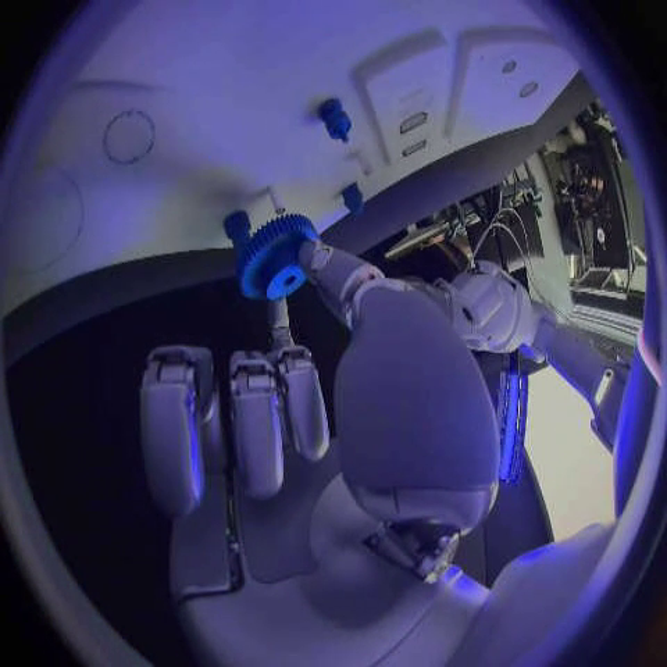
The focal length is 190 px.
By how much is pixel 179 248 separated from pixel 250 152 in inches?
3.57

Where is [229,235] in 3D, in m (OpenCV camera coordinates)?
(-0.079, -0.063, 0.132)

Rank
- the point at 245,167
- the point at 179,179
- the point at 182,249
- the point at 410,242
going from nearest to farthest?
the point at 179,179, the point at 245,167, the point at 182,249, the point at 410,242

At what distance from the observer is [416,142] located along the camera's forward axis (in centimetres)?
12.2

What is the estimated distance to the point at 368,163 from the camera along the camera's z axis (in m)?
0.15

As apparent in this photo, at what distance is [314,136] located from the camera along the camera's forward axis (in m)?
0.10

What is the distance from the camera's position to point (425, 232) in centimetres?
128.0

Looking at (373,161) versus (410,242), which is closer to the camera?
(373,161)

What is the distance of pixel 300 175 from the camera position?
0.423 ft

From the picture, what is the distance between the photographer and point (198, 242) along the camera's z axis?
5.19 inches

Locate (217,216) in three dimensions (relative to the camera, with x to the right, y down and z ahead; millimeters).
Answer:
(-84, -72, 118)

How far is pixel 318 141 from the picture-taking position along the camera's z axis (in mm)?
101

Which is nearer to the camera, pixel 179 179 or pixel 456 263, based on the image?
pixel 179 179

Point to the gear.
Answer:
[274,256]

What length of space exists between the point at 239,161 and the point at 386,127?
102mm

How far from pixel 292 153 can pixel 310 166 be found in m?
0.02

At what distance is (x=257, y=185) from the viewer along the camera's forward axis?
0.12 meters

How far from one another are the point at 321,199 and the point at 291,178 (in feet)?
0.20
